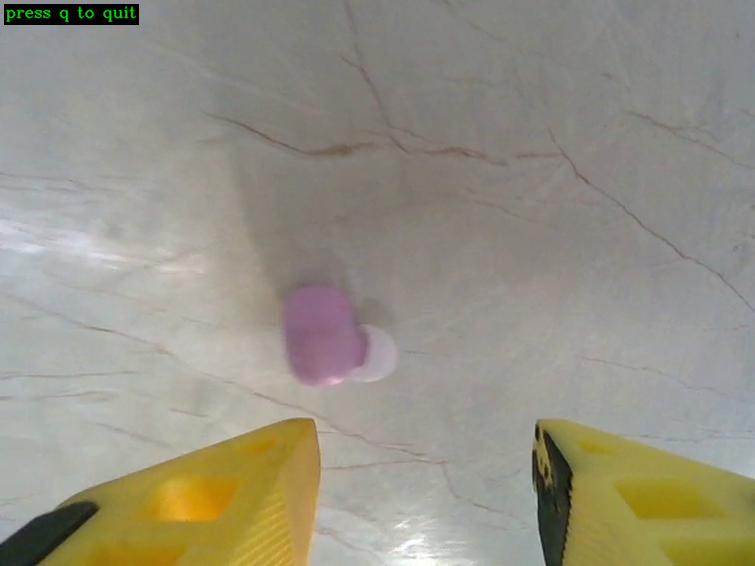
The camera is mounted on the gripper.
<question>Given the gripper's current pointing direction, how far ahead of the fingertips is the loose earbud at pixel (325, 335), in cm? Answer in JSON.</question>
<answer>{"value_cm": 1.9}</answer>
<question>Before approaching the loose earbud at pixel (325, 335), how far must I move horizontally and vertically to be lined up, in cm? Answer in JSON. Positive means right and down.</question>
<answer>{"right_cm": -2.0, "down_cm": -1.0}</answer>
